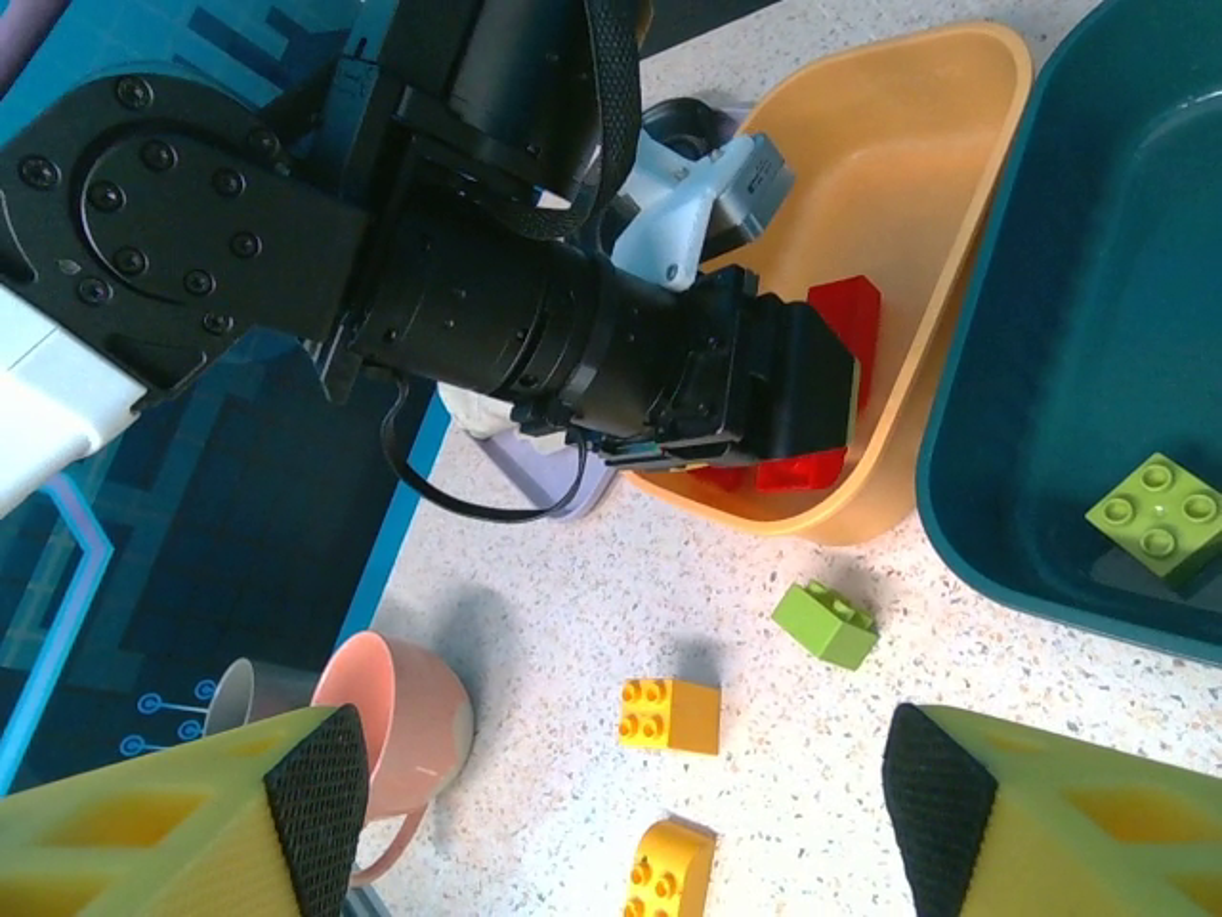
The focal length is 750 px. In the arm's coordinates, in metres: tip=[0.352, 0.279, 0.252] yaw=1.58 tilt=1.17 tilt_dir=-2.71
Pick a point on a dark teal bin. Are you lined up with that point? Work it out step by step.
Dark teal bin: pixel (1083, 367)
Spot straight below the gripper: (1134, 841)
Error right in the picture ≈ 0.038 m (measured parallel to the ground, though from here the point appears left of the landing spot)
Error up in the picture ≈ 0.170 m
Picture right, in the arm's axes = (cos(yaw), sin(yaw)) = (cos(1.58), sin(1.58)) = (-0.009, 1.000)
Picture up, in the arm's axes = (-sin(yaw), cos(yaw)) = (-1.000, -0.009)
Move = error right * picture right + error up * picture up = 0.038 * (-0.009, 1.000) + 0.170 * (-1.000, -0.009) = (-0.170, 0.036) m
Goal = tip + move = (0.352, 0.279) + (-0.170, 0.036) = (0.182, 0.315) m
Distance to move = sqrt((-0.170)^2 + 0.036^2) = 0.174 m
Lined up (within 0.02 m)? 0.174 >= 0.02, so no
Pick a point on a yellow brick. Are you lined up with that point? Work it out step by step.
Yellow brick: pixel (673, 715)
Spot straight below the gripper: (1134, 841)
Error right in the picture ≈ -0.163 m
Error up in the picture ≈ 0.060 m
Picture right, in the arm's axes = (cos(yaw), sin(yaw)) = (cos(1.58), sin(1.58)) = (-0.009, 1.000)
Picture up, in the arm's axes = (-sin(yaw), cos(yaw)) = (-1.000, -0.009)
Move = error right * picture right + error up * picture up = -0.163 * (-0.009, 1.000) + 0.060 * (-1.000, -0.009) = (-0.059, -0.164) m
Goal = tip + move = (0.352, 0.279) + (-0.059, -0.164) = (0.293, 0.115) m
Distance to move = sqrt((-0.059)^2 + (-0.164)^2) = 0.174 m
Lined up (within 0.02 m)? 0.174 >= 0.02, so no
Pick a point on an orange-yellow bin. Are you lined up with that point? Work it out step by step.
Orange-yellow bin: pixel (892, 132)
Spot straight below the gripper: (1134, 841)
Error right in the picture ≈ -0.001 m
Error up in the picture ≈ 0.339 m
Picture right, in the arm's axes = (cos(yaw), sin(yaw)) = (cos(1.58), sin(1.58)) = (-0.009, 1.000)
Picture up, in the arm's axes = (-sin(yaw), cos(yaw)) = (-1.000, -0.009)
Move = error right * picture right + error up * picture up = -0.001 * (-0.009, 1.000) + 0.339 * (-1.000, -0.009) = (-0.339, -0.004) m
Goal = tip + move = (0.352, 0.279) + (-0.339, -0.004) = (0.013, 0.275) m
Distance to move = sqrt((-0.339)^2 + (-0.004)^2) = 0.339 m
Lined up (within 0.02 m)? 0.339 >= 0.02, so no
